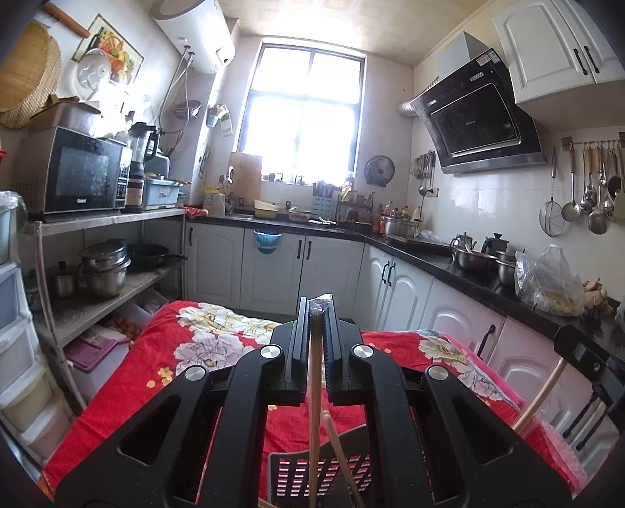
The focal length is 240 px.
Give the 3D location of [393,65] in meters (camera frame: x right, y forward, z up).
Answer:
(0.891, 1.959, 2.007)

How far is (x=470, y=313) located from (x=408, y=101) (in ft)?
7.485

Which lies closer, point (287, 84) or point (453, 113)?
point (453, 113)

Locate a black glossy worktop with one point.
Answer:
(449, 266)

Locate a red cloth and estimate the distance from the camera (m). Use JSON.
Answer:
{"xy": [203, 344], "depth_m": 0.415}

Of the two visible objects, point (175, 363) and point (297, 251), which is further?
point (297, 251)

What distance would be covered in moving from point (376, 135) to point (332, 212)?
0.884 metres

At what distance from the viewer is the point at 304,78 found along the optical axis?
2.023 meters

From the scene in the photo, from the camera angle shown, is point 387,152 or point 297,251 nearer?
point 297,251

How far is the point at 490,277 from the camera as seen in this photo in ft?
2.229

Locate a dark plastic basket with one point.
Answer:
(297, 475)

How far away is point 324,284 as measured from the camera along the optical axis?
1667 millimetres

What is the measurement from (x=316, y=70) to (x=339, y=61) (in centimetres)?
29.5

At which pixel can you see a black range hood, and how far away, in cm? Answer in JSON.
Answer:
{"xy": [477, 117], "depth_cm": 94.6}

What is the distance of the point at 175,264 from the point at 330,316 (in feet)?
5.103

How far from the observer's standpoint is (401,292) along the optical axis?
3.591 ft

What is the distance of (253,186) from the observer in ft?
6.592

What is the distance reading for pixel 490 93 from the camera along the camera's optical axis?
750 millimetres

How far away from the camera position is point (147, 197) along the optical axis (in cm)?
103.5

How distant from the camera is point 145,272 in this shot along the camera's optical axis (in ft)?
3.689

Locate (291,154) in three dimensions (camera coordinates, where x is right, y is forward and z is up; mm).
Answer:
(-190, 2116, 884)

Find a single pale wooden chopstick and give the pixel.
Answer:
(313, 391)

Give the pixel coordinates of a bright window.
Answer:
(305, 121)
